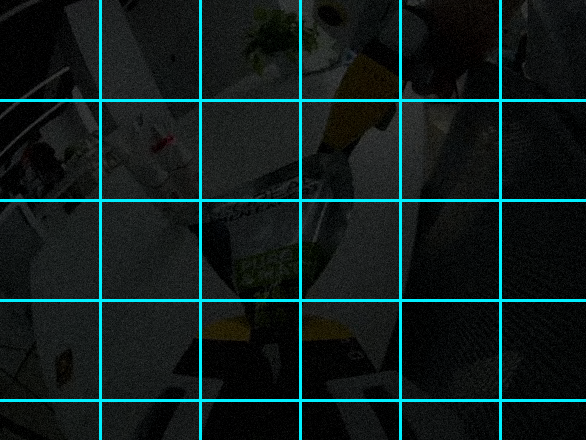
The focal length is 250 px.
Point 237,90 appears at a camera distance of 122.6 cm.
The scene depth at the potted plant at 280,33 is 89.8 cm.
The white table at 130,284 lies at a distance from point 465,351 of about 40.6 cm.
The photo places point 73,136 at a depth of 378.1 cm.
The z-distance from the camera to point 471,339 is 11.3 cm.
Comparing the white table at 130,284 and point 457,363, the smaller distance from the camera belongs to point 457,363.
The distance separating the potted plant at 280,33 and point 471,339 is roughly 119.9 cm.
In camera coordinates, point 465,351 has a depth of 11.3 cm.
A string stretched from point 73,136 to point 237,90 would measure 534.1 cm.
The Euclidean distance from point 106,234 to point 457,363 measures 64.5 cm.
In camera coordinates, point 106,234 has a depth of 47.2 cm.
